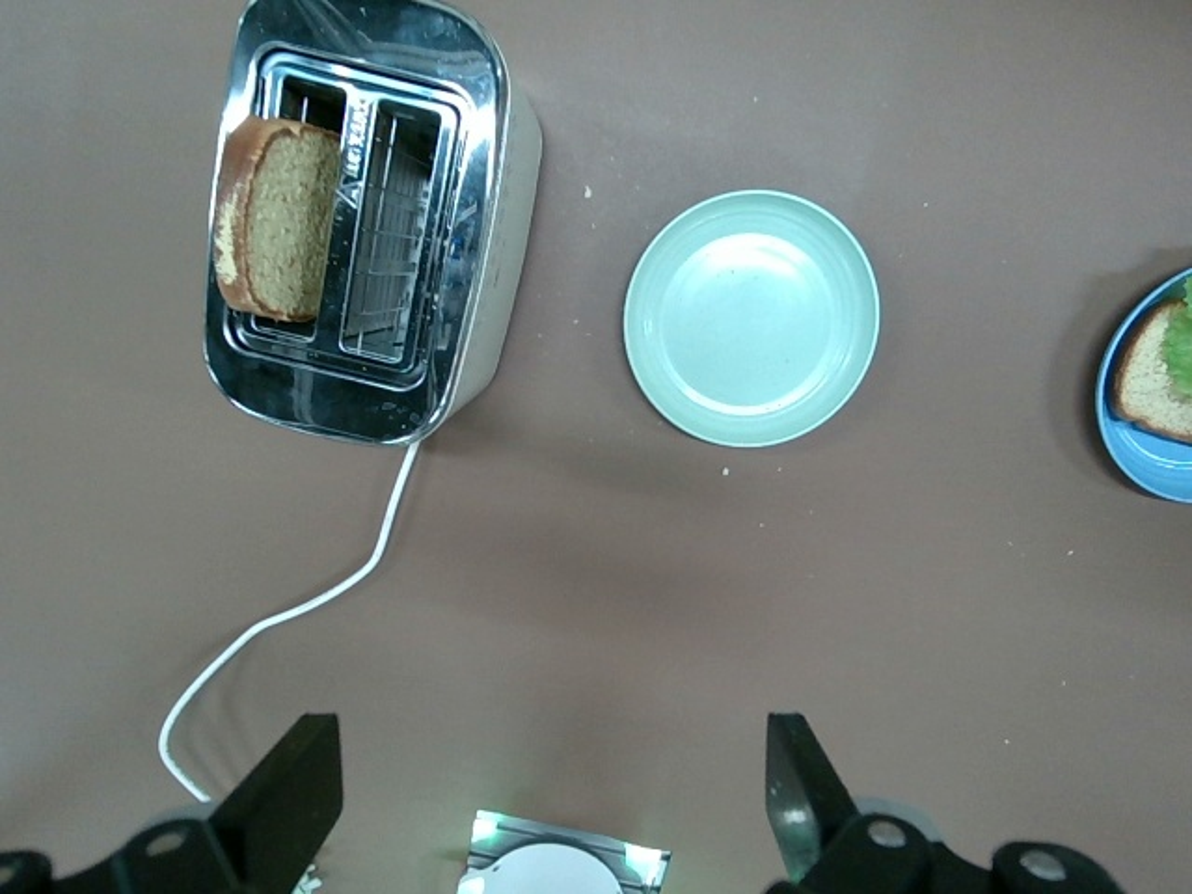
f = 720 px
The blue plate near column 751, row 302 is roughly 197 millimeters across.
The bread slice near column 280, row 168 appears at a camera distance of 369 millimeters.
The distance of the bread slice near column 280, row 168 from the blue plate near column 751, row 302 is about 352 millimeters.
